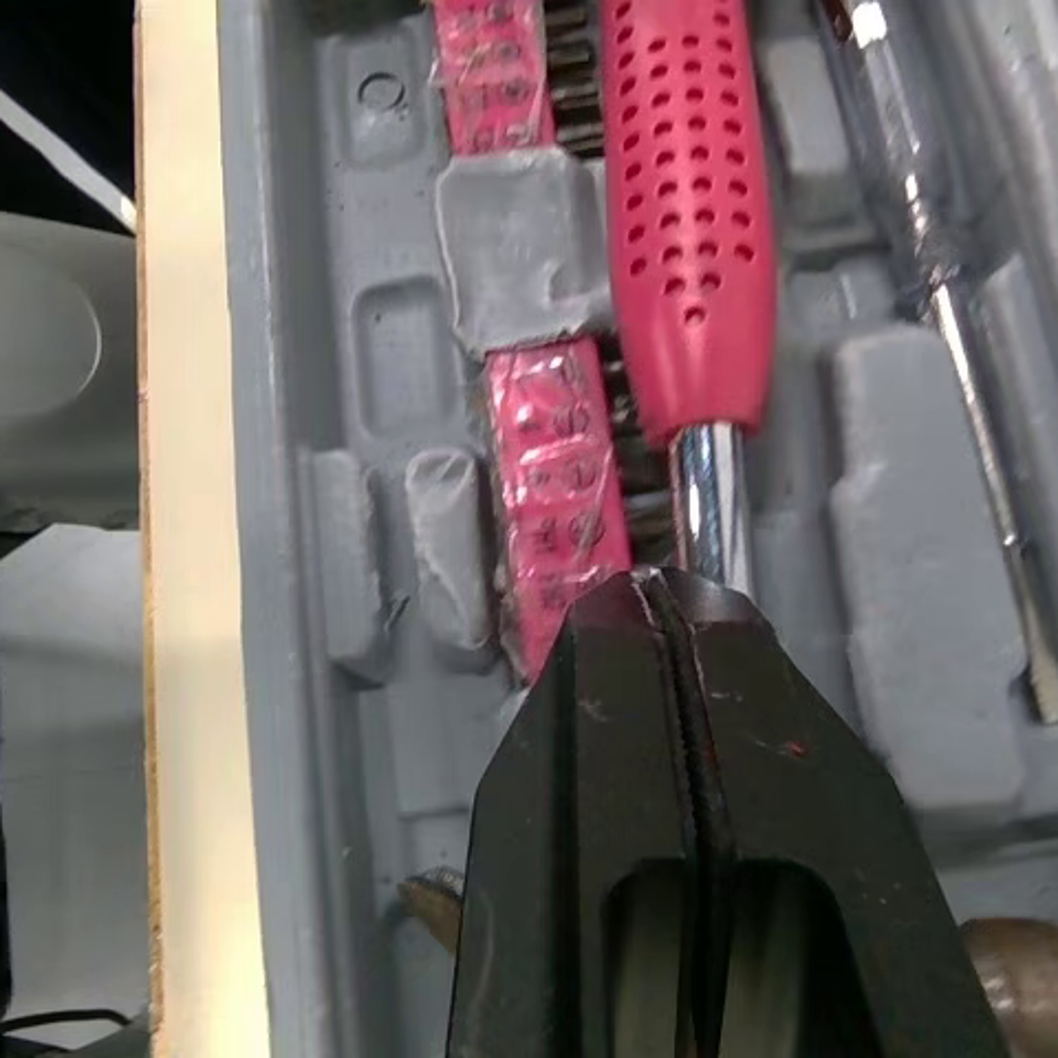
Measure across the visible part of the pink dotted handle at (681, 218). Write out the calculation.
Real size ≈ 2.2 cm
Endpoints: (608, 223), (769, 213)
Size in the image = √((769 - 608)² + (223 - 213)²) = 161 px
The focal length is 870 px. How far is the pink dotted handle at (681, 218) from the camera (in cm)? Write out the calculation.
Distance = focal length · real size / size in the image = 870 · 2.2 / 161 = 11.9 cm
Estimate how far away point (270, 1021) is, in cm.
10.8
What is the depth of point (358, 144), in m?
0.14
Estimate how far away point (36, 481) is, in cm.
23.9
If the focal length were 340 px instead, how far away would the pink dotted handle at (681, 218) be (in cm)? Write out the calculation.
Distance = focal length · real size / size in the image = 340 · 2.2 / 161 = 4.6 cm
